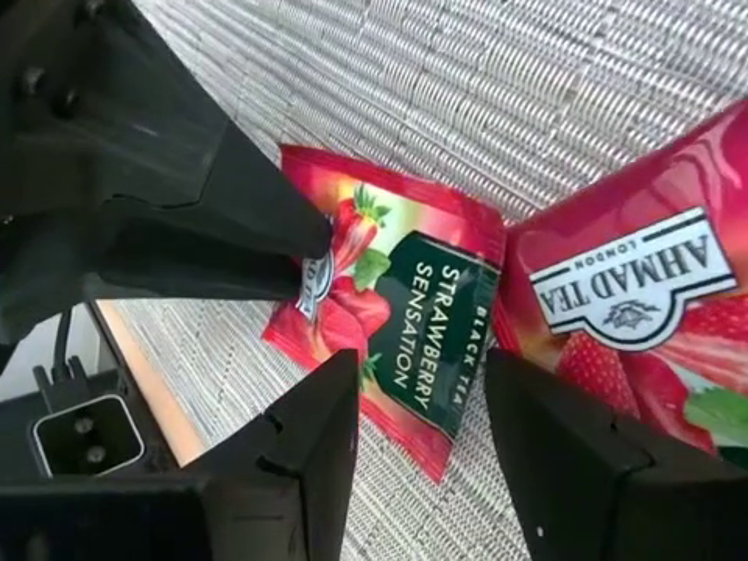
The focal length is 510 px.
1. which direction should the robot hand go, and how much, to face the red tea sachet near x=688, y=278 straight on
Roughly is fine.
Right by 4 centimeters; up by 3 centimeters
